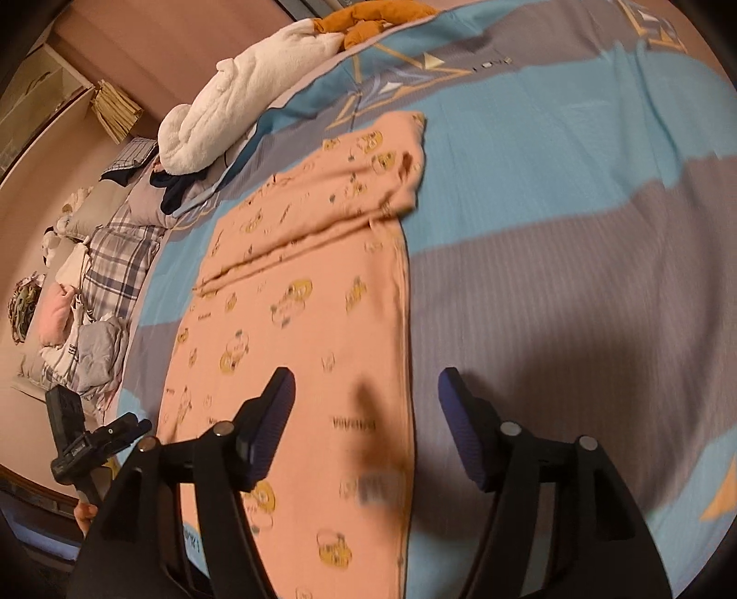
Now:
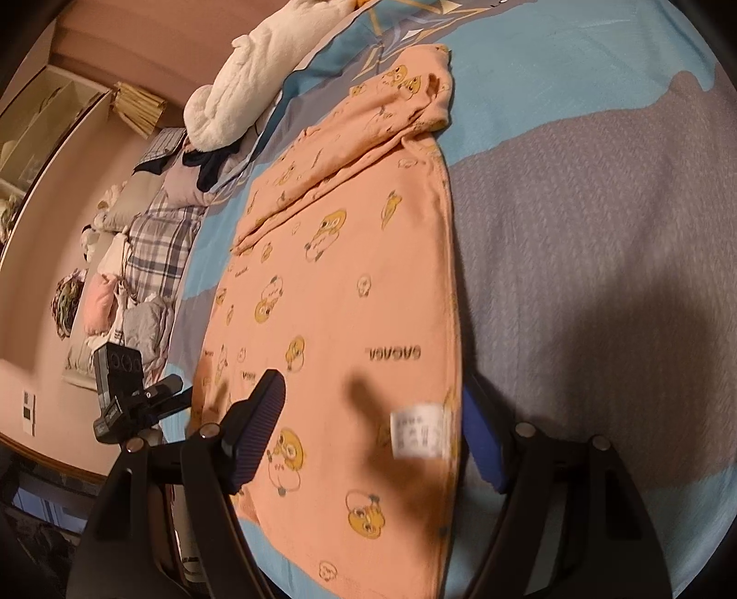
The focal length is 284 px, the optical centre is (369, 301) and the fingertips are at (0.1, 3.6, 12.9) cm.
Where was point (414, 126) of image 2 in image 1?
[383, 211]
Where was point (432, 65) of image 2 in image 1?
[408, 140]
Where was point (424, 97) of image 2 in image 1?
[396, 178]
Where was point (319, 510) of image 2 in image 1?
[291, 547]
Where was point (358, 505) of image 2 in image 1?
[327, 542]
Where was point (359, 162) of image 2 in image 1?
[327, 232]
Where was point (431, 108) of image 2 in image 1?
[401, 193]
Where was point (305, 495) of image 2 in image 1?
[278, 533]
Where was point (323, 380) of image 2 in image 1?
[291, 439]
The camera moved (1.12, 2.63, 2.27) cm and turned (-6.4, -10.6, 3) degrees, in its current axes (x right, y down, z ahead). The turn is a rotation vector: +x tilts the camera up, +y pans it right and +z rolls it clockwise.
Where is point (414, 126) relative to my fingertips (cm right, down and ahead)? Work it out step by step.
Same point in image 1: (383, 211)
Lens distortion: too large to triangulate
Depth ≈ 15.7 cm
Right of the camera ≈ 2.9 cm
Down from the camera ≈ -11.4 cm
Offset = (right, down, depth) − fingertips = (2.9, -11.4, 15.7) − (0.1, 3.6, 12.9) = (2.8, -15.0, 2.8) cm
Would closing now pinch that exact spot? no
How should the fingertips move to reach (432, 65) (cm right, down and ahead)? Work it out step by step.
Same point in image 1: (408, 140)
Lens distortion: too large to triangulate
Depth ≈ 17.3 cm
Right of the camera ≈ 5.3 cm
Down from the camera ≈ -20.0 cm
Offset = (right, down, depth) − fingertips = (5.3, -20.0, 17.3) − (0.1, 3.6, 12.9) = (5.2, -23.6, 4.4) cm
Would closing now pinch that exact spot? no
